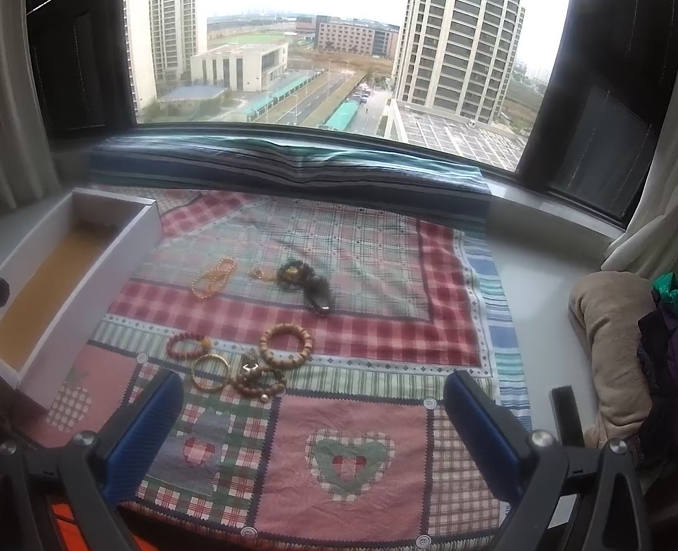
Compared with the black bar @ 567,411, is the folded striped blanket @ 292,169 farther from the camera?
a) No
b) Yes
b
If you measured from the camera, would the white box @ 76,318 or the patchwork cloth @ 369,256 be closer?
a) the patchwork cloth
b) the white box
b
Compute the depth of pixel 466,56 in camera coordinates.
a) 64.8 centimetres
b) 44.1 centimetres
a
Which is nearer to us in this shot, pixel 103,215 or pixel 340,405?
a) pixel 103,215
b) pixel 340,405
b
Tell me the distance from the viewpoint to pixel 226,326.
a) 103.2 centimetres
b) 52.2 centimetres
c) 73.4 centimetres
b
how far away is pixel 399,347 from the camera in this shot
a) 28.2 centimetres
b) 54.2 centimetres
c) 104.3 centimetres
b
Give me the range from the camera to pixel 45,323.
a) 22.8 centimetres
b) 43.3 centimetres
c) 81.9 centimetres
b
